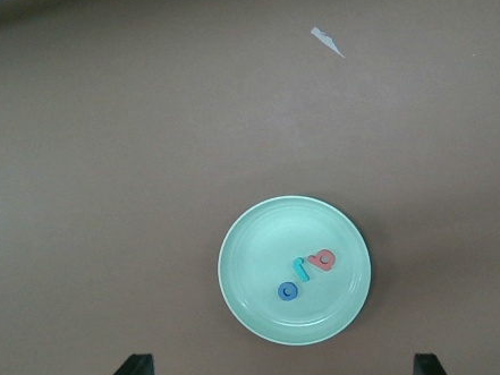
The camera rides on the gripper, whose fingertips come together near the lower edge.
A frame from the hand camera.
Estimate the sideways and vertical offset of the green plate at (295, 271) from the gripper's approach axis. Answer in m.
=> 0.014 left, 0.073 down
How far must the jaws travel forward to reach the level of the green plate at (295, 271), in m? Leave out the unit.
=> 0.415
